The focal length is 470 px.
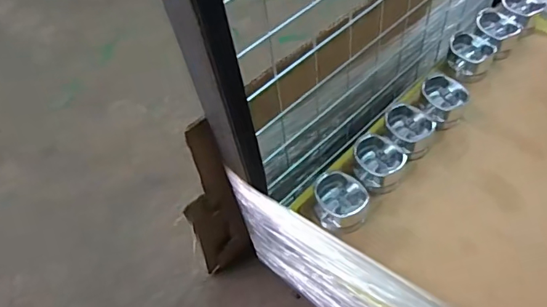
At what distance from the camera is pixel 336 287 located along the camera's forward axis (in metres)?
0.569

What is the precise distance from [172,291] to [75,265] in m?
0.195

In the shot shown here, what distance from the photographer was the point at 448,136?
28.32 inches

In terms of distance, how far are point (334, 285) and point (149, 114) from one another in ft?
2.559

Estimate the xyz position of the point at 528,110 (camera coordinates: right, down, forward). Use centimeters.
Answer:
(41.6, -7.1, 72.3)

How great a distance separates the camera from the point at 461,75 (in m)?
0.777

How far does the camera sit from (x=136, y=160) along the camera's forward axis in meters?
1.166

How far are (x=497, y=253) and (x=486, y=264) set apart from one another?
0.086 feet

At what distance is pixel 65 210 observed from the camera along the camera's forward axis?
0.997 m

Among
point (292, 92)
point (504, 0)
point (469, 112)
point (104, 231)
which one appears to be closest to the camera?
point (292, 92)

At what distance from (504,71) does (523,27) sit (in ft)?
0.315

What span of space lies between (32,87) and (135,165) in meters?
0.317

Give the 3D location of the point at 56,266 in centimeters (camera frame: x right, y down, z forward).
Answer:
(-39.9, 21.6, 92.9)

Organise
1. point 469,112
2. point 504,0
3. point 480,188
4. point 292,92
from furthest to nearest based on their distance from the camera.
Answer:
point 504,0, point 469,112, point 480,188, point 292,92

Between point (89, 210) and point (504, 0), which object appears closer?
point (504, 0)

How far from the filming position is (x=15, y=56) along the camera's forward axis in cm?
129.0

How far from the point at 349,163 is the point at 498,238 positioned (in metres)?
0.238

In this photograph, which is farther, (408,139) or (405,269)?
(408,139)

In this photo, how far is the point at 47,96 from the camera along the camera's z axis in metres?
1.230

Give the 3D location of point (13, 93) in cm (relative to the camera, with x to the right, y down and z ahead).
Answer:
(-60.0, -13.4, 123.1)

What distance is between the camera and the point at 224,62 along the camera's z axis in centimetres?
40.6

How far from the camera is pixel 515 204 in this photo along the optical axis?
0.624 meters

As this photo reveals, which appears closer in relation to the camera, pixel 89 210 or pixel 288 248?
pixel 288 248
